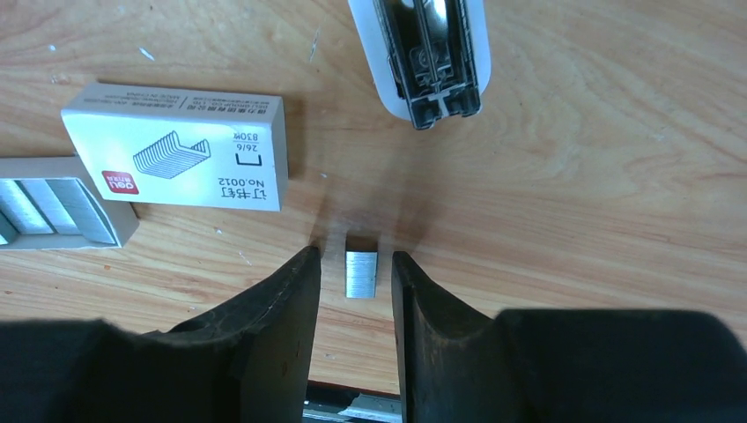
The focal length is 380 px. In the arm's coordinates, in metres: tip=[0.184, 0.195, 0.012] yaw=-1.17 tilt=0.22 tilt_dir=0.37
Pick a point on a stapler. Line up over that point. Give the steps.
Stapler: at (424, 35)
Where the gripper would land: (354, 255)
Gap right in the image ~ 0.018 m
Gap up in the image ~ 0.087 m
Image right, in the arm's axes = (cos(yaw), sin(yaw)) = (cos(-1.17), sin(-1.17)) = (0.390, -0.921)
Image up, in the arm's axes = (-sin(yaw), cos(yaw)) = (0.921, 0.390)
Move = gap right * image right + gap up * image up = 0.018 * (0.390, -0.921) + 0.087 * (0.921, 0.390) = (0.087, 0.017) m
Goal = tip + move = (0.184, 0.195) + (0.087, 0.017) = (0.271, 0.212) m
Length of the move = sqrt(0.087**2 + 0.017**2) = 0.089 m
Lined up before the move (within 0.02 m)? 0.089 >= 0.02, so no
